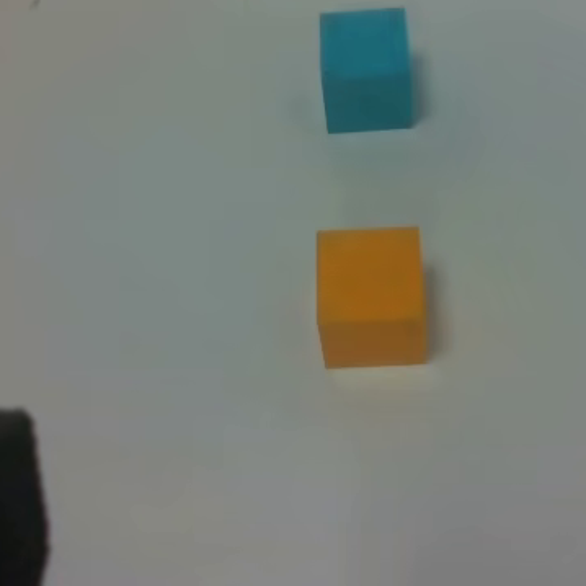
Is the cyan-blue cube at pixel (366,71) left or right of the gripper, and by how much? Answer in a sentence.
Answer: Relative to the jaws, the side-to-side position of the cyan-blue cube at pixel (366,71) is 1.5 centimeters to the right.
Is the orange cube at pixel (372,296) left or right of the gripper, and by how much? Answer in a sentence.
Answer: Relative to the jaws, the side-to-side position of the orange cube at pixel (372,296) is 1.4 centimeters to the right.
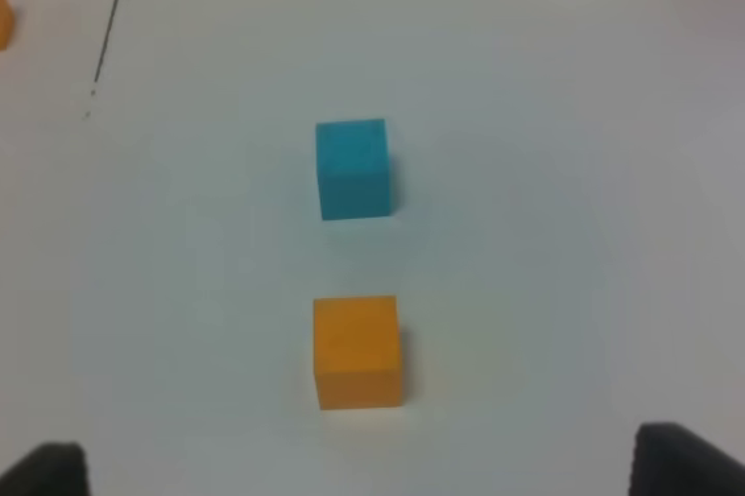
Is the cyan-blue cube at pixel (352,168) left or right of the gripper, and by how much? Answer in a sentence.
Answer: Relative to the jaws, the side-to-side position of the cyan-blue cube at pixel (352,168) is 1.4 centimeters to the right.
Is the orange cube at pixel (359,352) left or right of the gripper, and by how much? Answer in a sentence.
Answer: Relative to the jaws, the side-to-side position of the orange cube at pixel (359,352) is 1.4 centimeters to the right.
